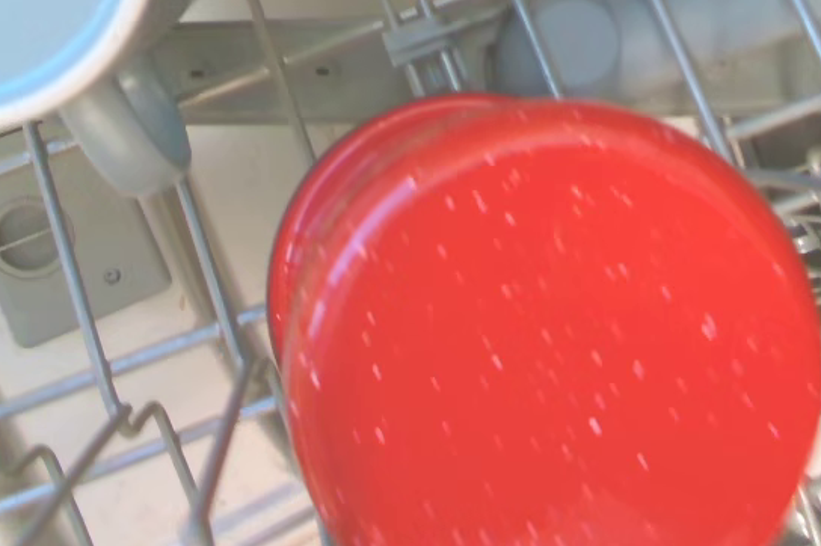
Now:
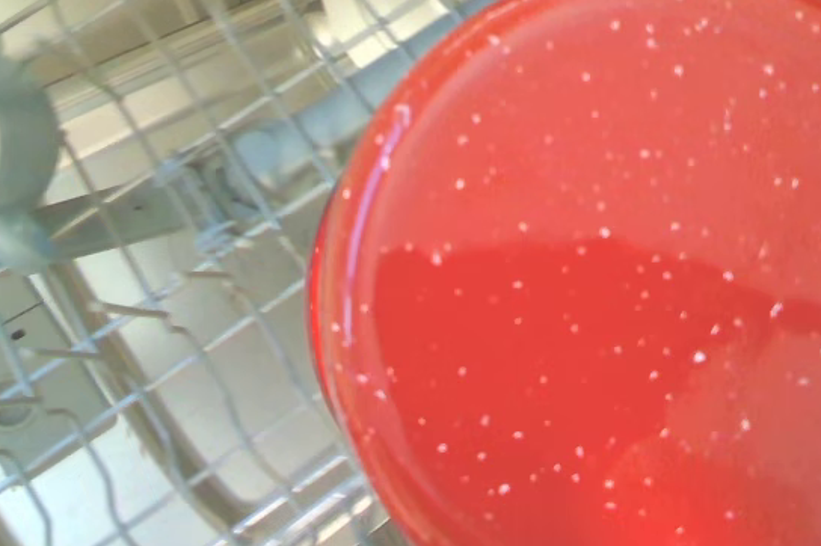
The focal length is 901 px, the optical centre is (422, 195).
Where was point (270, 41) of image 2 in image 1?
out of view
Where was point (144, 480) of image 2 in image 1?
[190, 363]
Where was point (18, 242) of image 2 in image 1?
[150, 140]
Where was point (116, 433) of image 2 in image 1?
[166, 298]
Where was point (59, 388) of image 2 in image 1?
[101, 229]
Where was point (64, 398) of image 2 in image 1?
[105, 244]
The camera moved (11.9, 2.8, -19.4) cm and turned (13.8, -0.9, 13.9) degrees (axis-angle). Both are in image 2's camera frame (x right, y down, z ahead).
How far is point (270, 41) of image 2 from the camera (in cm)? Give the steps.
Same point in image 1: out of view, so can't triangulate
Depth by eye ≈ 81.0 cm
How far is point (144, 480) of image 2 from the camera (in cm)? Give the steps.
Same point in image 1: (190, 363)
Lens distortion: small
Without the rotation = (190, 363) rotated by (-13.8, 0.9, -13.9) degrees = (264, 655)
Disparity in y = 655 − 480 = 175 px
Pixels from centre = 655 − 195 = 460 px
Depth = (focal length × move down − pixels from centre × move ahead) ÷ disparity = (901 × 2.8 − 460 × (-19.4)) ÷ 175 = (2522.8 − (-8924)) ÷ 175 = 11446.8 ÷ 175 = 65.4 cm
